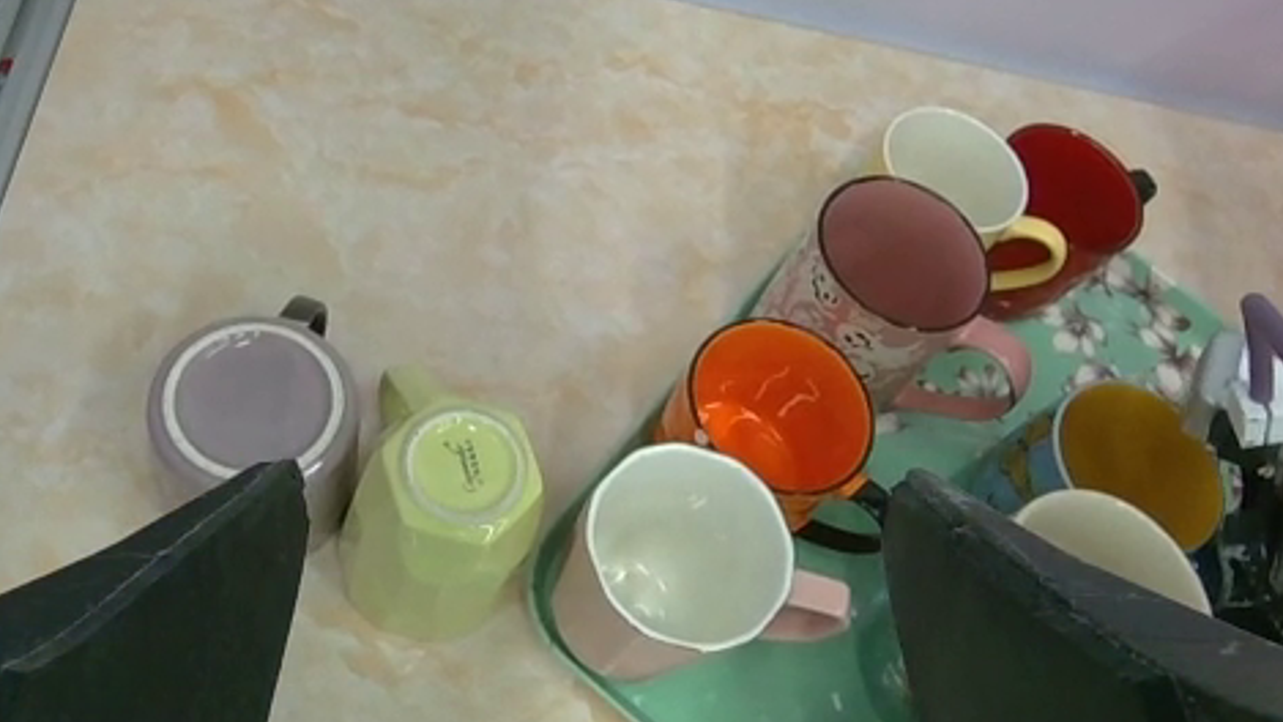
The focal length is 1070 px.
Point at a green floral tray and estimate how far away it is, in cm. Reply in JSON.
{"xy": [764, 720], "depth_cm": 50.1}
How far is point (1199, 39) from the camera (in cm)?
75.0
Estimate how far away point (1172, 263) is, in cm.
71.1
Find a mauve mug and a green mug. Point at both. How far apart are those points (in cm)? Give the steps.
Mauve mug: at (253, 392), depth ≈ 43.0 cm
Green mug: at (441, 523), depth ≈ 39.7 cm
Gap across the image ≈ 9.3 cm
Depth gap = 43.0 - 39.7 = 3.3 cm
Distance = √(gap across the image² + depth gap²) = √(9.3² + 3.3²) = 9.9 cm
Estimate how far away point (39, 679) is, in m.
0.08
